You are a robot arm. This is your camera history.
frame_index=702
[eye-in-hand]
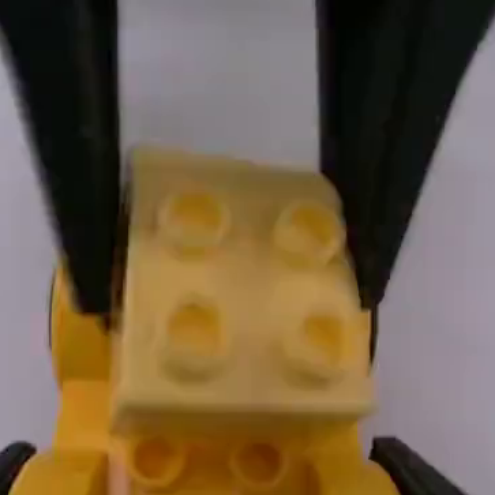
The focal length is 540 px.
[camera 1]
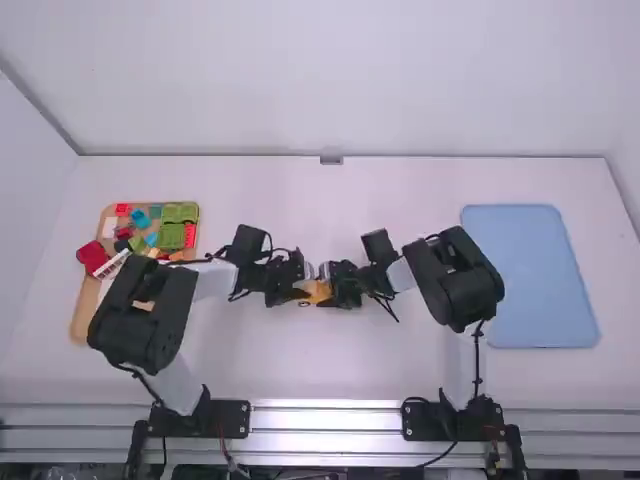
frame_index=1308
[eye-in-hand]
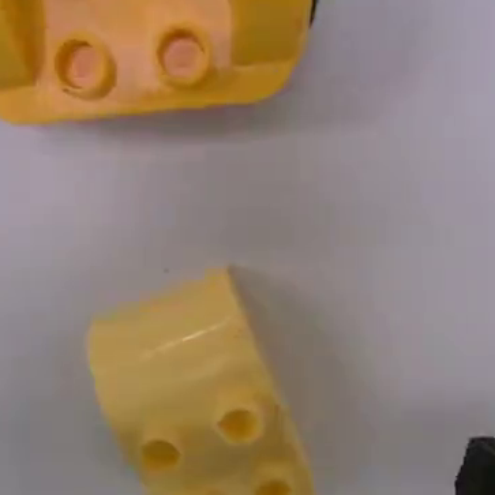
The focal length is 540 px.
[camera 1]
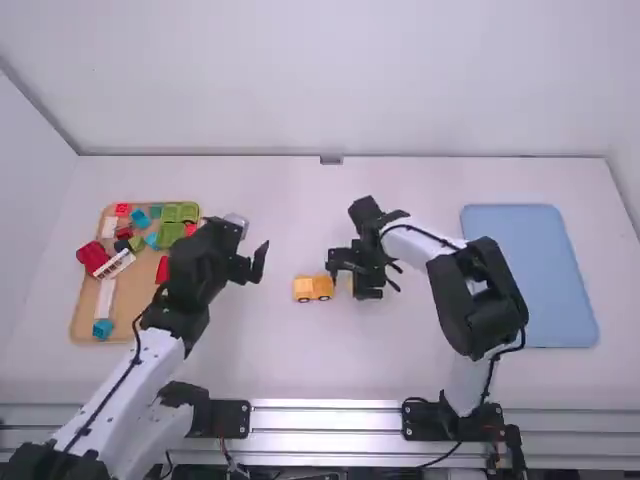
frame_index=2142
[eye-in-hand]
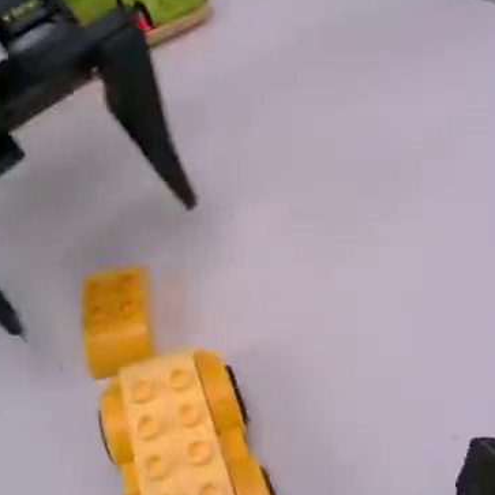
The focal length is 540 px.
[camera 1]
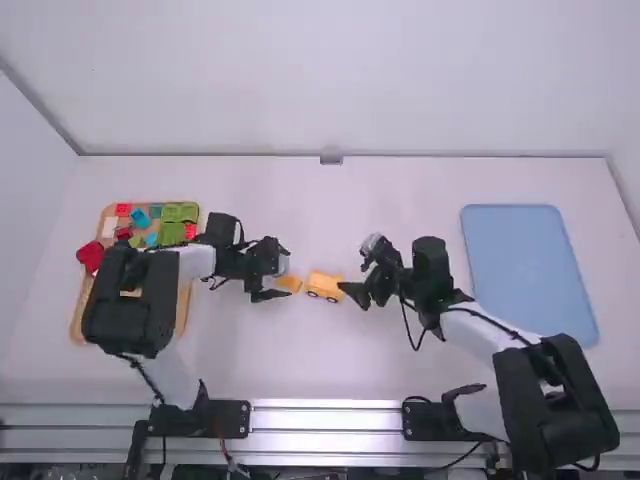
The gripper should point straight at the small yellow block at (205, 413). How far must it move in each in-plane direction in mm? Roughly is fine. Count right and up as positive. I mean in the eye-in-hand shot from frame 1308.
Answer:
[-1, 8]
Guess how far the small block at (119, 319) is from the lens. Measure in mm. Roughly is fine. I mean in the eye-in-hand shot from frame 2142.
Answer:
263
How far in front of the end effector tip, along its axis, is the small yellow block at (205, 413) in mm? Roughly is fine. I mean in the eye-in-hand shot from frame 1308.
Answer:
6
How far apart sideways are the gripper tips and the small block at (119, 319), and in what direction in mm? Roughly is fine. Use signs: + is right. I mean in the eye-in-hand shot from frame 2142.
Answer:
-44
